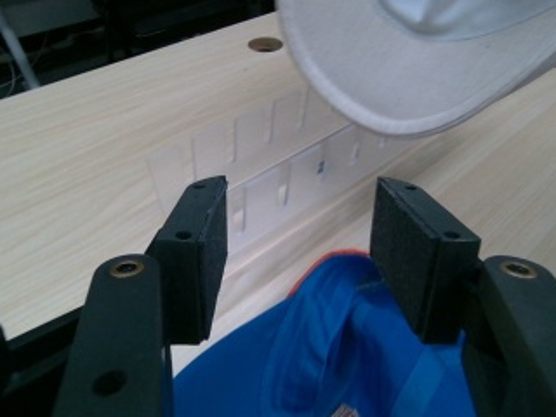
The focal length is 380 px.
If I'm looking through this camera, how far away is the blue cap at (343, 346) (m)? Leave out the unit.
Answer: 0.218
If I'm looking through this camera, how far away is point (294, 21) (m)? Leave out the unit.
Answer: 0.242
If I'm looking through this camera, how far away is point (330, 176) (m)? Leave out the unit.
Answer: 0.302
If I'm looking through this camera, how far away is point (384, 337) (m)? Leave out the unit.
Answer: 0.206
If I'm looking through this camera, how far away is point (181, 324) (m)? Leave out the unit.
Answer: 0.083
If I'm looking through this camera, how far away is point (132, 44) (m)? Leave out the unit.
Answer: 1.052
